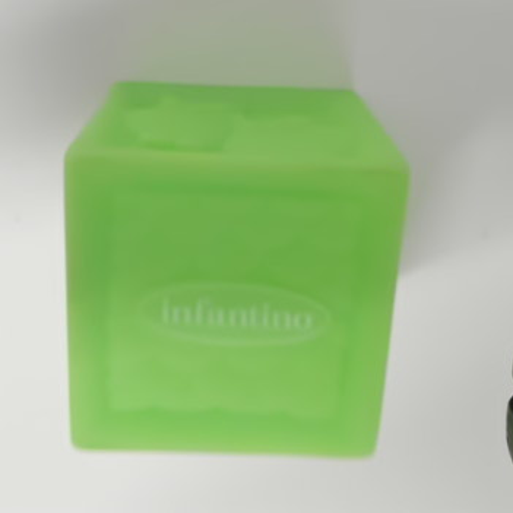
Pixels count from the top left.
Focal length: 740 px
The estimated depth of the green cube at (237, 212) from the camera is 11.3 cm.
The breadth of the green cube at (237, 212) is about 5.1 cm.
